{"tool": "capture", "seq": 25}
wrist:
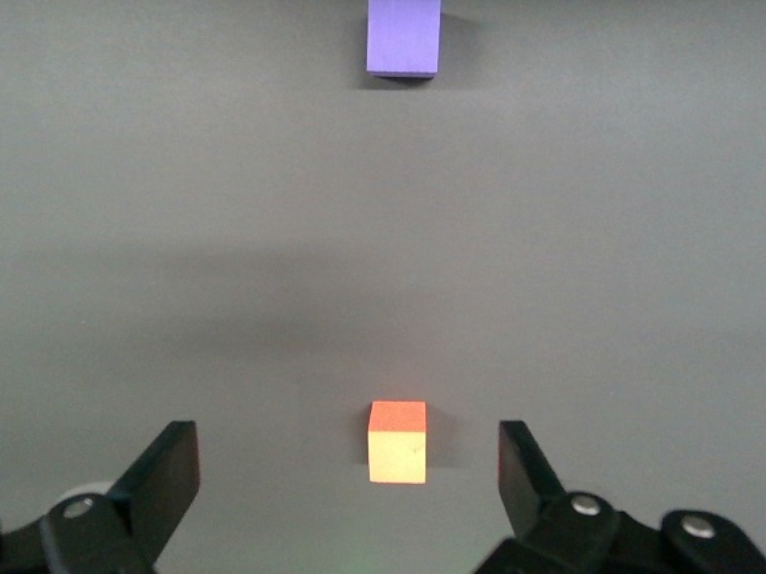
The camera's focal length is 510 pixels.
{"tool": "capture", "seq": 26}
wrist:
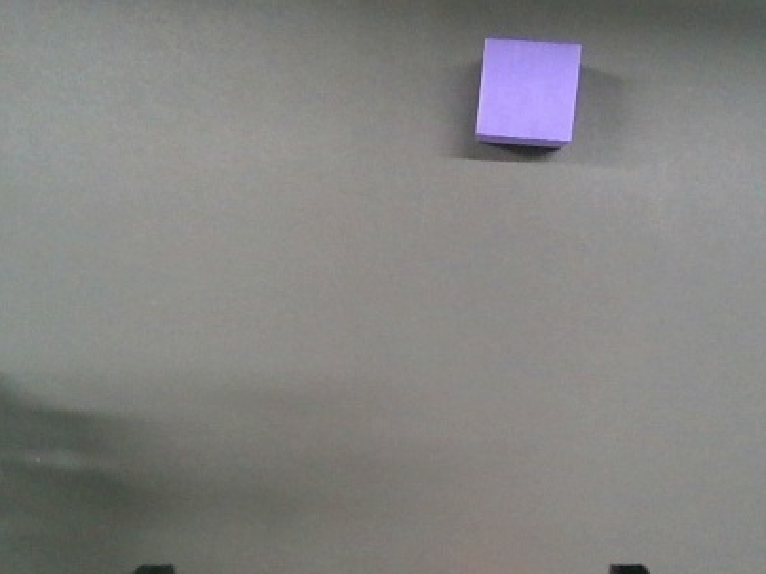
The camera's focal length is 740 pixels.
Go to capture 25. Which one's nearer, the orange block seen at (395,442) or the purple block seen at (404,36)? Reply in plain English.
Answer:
The purple block is closer to the camera.
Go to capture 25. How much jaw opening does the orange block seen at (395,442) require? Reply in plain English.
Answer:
I'd put it at 6.2 centimeters.
